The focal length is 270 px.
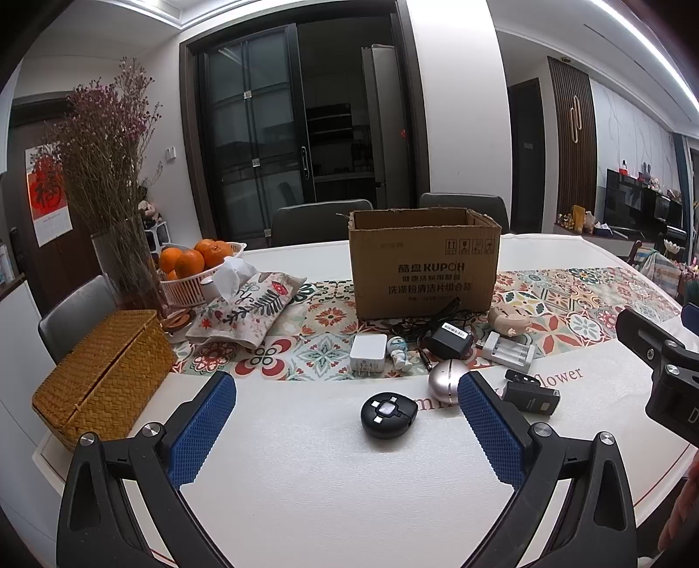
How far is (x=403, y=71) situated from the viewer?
47.36 inches

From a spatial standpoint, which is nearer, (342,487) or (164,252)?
(342,487)

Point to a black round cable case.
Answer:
(388, 414)

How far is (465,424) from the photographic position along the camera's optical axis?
0.801 feet

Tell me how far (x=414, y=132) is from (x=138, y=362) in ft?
5.530

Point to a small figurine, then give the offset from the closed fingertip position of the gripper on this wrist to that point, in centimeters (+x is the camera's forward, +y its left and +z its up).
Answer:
(400, 349), offset (20.6, -7.0, -3.3)

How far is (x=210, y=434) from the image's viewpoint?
0.079 m

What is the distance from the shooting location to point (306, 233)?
0.898m

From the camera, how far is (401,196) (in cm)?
173.7

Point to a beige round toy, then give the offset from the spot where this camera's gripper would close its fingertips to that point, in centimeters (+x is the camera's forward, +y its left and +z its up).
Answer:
(509, 315), offset (21.2, -23.9, 0.8)

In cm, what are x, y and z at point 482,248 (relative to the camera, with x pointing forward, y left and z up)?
(35.6, -20.0, 7.1)

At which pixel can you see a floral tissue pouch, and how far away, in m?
(245, 308), 0.394 m

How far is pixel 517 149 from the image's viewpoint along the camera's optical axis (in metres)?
2.642

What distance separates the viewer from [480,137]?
1.292 meters

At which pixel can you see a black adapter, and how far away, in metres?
[450, 341], 0.325 metres

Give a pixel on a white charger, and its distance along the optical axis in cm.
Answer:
[368,353], 33.6 cm

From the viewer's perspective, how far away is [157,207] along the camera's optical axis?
157.1 centimetres

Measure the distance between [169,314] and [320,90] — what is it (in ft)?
5.889

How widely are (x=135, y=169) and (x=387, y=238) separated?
1.586 ft

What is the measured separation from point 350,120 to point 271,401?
190.3 centimetres

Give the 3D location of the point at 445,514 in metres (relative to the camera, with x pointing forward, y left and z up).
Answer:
(0.164, -0.086, -0.188)

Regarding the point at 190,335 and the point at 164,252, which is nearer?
the point at 190,335

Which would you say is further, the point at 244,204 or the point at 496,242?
the point at 244,204
